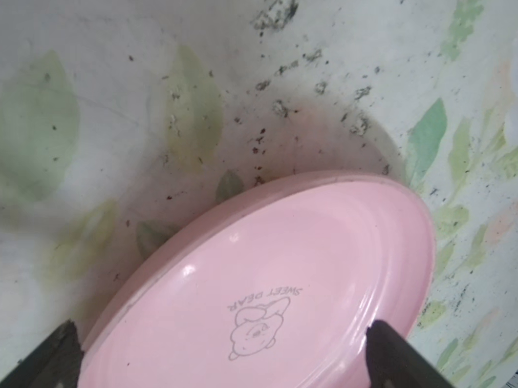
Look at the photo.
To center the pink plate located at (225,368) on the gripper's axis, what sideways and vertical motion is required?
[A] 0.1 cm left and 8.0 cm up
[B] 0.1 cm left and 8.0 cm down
B
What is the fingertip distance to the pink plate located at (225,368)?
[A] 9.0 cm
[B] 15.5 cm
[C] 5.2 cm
A
